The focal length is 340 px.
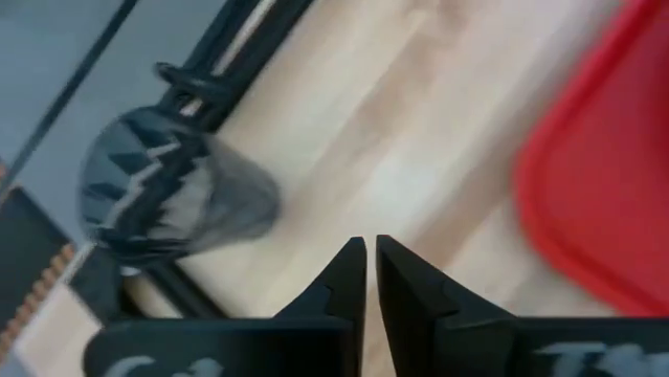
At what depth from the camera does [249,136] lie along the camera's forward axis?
1.030 ft

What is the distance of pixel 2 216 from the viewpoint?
0.417 metres

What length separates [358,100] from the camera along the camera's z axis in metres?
0.292

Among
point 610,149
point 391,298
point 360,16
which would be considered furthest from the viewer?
point 360,16

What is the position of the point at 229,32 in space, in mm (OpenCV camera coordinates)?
(-101, -149, 327)

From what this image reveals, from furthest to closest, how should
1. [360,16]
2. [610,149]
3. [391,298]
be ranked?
[360,16], [610,149], [391,298]

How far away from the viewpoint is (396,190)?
272 millimetres

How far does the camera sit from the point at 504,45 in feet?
0.864

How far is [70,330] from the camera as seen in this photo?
33.6 cm

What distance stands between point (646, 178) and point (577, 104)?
0.067m

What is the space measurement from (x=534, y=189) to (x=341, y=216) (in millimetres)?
143

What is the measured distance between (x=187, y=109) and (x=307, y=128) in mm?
126

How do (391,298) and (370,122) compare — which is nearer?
(391,298)

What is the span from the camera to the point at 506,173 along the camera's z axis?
0.252 metres

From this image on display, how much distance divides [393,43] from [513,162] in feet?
0.454

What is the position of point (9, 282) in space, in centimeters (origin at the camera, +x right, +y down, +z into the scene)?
(-37.4, 10.8, 38.9)

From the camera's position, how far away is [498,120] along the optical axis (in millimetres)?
259

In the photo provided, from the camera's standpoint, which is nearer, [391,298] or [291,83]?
[391,298]

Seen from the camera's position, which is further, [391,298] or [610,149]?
[610,149]

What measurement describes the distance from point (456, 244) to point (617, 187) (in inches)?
4.47

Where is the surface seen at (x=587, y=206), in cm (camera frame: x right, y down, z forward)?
(17.7, 1.3, 23.3)

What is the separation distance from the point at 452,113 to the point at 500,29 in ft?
0.247

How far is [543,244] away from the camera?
223 millimetres
